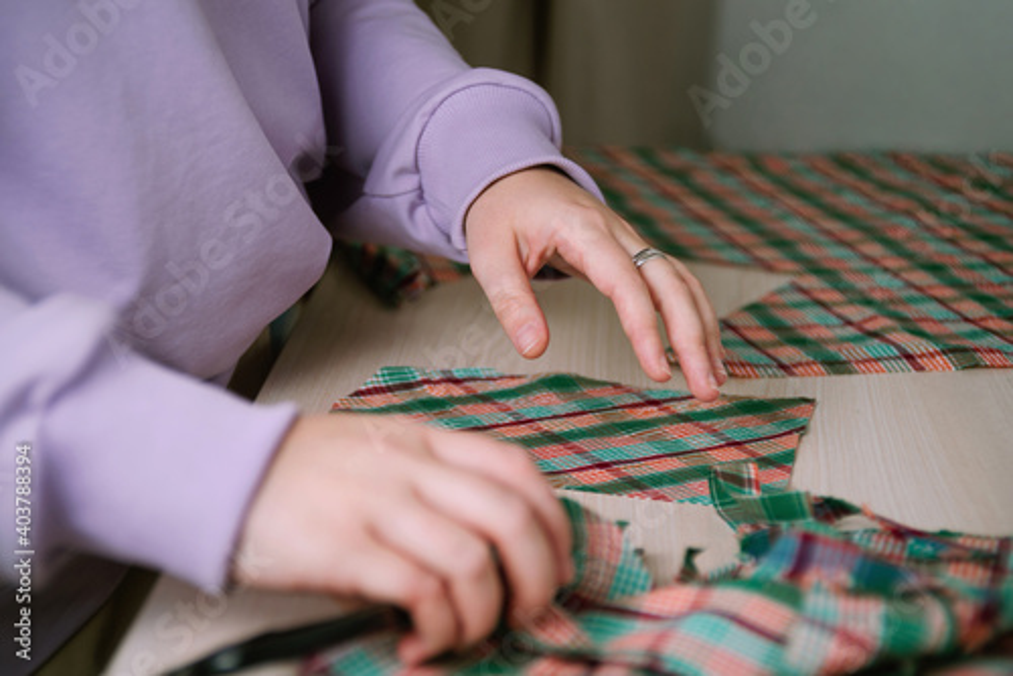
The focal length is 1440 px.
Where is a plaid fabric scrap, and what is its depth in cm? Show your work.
Pixel: (600, 428)
Edges: (341, 399), (791, 452)
Apparent size = √((791 - 341)² + (452 - 399)²) = 453 px
Actual size ≈ 25.0 cm
Distance = focal length × actual size / apparent size = 1440 × 25.0 / 453 = 79.5 cm
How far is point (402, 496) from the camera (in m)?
0.561
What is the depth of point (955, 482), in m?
0.744
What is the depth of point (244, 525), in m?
0.559
